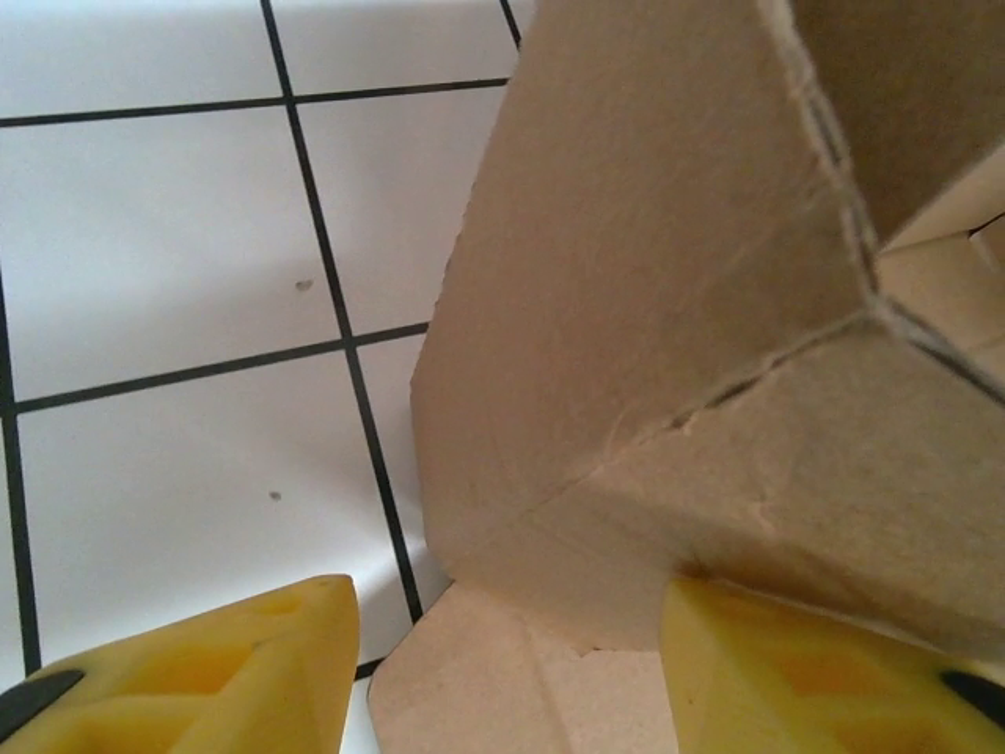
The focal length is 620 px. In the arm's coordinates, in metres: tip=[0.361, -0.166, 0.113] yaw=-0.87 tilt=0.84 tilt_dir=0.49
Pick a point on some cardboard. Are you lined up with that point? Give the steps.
Cardboard: pixel (479, 679)
Going straight down, the gripper lands at: (426, 609)
Error right in the picture ≈ 0.017 m
Error up in the picture ≈ -0.019 m
Picture right, in the arm's axes = (cos(yaw), sin(yaw)) = (cos(-0.87), sin(-0.87)) = (0.645, -0.764)
Picture up, in the arm's axes = (-sin(yaw), cos(yaw)) = (0.764, 0.645)
Move = error right × picture right + error up × picture up = 0.017 × (0.645, -0.764) + (-0.019) × (0.764, 0.645) = (-0.004, -0.025) m
Goal = tip + move = (0.361, -0.166) + (-0.004, -0.025) = (0.357, -0.191) m
Distance to move = √((-0.004)² + (-0.025)²) = 0.025 m
Lined up (within 0.02 m)? 0.025 ≥ 0.02, so no
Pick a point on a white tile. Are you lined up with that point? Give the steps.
White tile: pixel (159, 242)
Going straight down, the gripper lands at: (426, 609)
Error right in the picture ≈ -0.095 m
Error up in the picture ≈ 0.113 m
Picture right, in the arm's axes = (cos(yaw), sin(yaw)) = (cos(-0.87), sin(-0.87)) = (0.645, -0.764)
Picture up, in the arm's axes = (-sin(yaw), cos(yaw)) = (0.764, 0.645)
Move = error right × picture right + error up × picture up = -0.095 × (0.645, -0.764) + 0.113 × (0.764, 0.645) = (0.025, 0.145) m
Goal = tip + move = (0.361, -0.166) + (0.025, 0.145) = (0.386, -0.021) m
Distance to move = √(0.025² + 0.145²) = 0.147 m
Lined up (within 0.02 m)? 0.147 ≥ 0.02, so no
